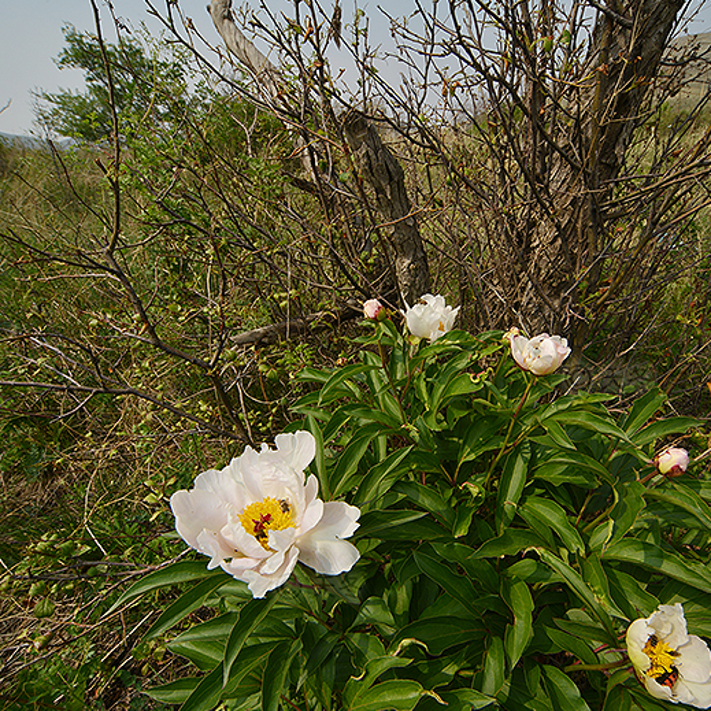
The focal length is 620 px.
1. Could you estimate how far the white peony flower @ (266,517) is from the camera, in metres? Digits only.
0.362
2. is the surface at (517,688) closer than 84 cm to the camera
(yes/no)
Yes.
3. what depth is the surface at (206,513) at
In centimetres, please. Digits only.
35.1
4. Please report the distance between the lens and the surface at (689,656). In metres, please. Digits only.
0.350
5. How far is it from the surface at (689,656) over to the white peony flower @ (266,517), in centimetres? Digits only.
25.3
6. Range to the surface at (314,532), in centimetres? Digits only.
35.5
